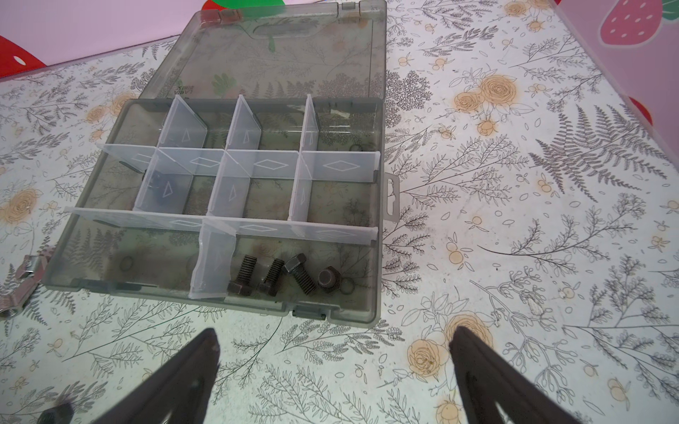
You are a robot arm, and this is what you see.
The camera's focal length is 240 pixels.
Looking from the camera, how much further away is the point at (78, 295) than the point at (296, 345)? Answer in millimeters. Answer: 39 mm
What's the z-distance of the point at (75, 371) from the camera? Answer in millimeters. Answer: 230 mm
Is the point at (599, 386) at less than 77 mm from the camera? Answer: no
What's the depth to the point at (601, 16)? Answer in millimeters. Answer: 326 mm
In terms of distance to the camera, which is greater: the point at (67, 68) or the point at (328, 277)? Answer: the point at (67, 68)
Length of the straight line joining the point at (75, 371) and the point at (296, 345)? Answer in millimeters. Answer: 218 mm
